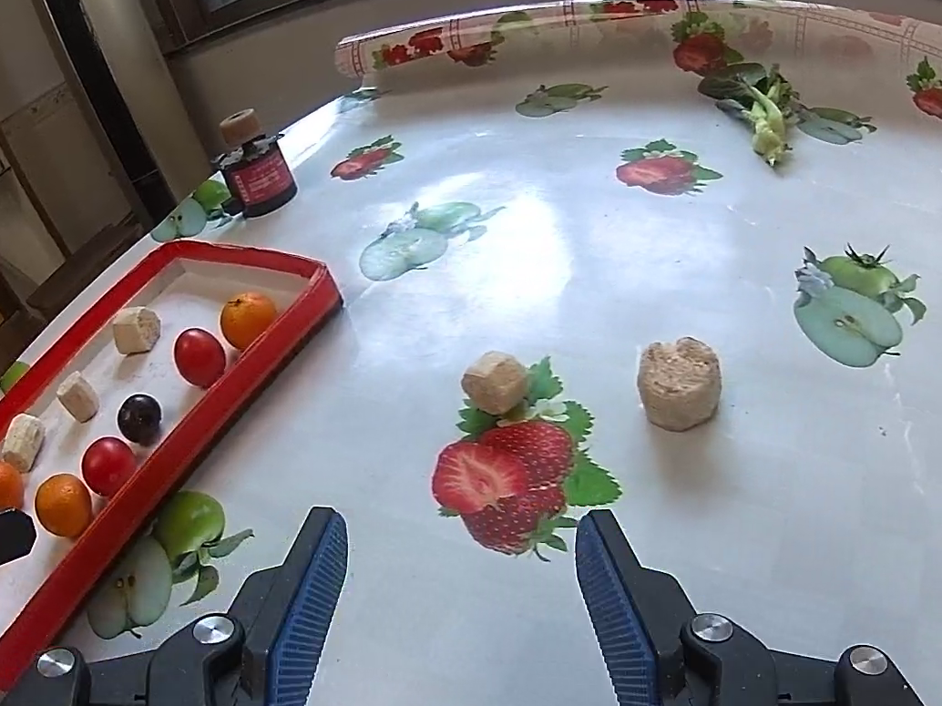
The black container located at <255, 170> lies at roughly 43.6 cm from the camera.
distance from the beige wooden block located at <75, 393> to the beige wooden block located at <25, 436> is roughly 5.2 cm
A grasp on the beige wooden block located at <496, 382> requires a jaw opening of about 2.6 cm.
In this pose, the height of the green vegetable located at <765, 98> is 3.2 cm.
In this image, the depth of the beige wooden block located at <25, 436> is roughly 29.1 cm.
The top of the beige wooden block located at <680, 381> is 2.7 cm above the table.
